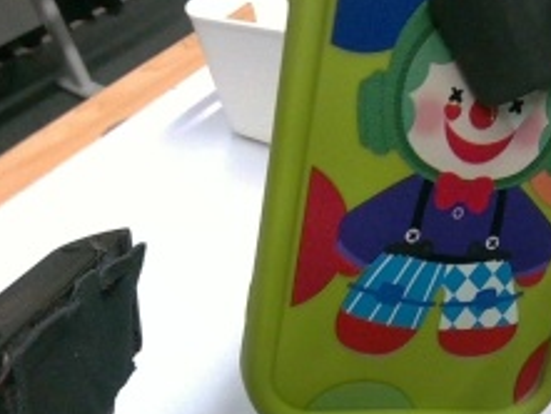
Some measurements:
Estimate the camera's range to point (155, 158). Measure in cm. 40.1 cm
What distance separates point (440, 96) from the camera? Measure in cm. 9.6 cm
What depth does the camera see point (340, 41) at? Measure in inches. 3.6 in
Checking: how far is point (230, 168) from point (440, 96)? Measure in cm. 28.7 cm
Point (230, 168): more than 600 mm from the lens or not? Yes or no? no
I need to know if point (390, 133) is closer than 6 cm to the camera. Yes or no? no
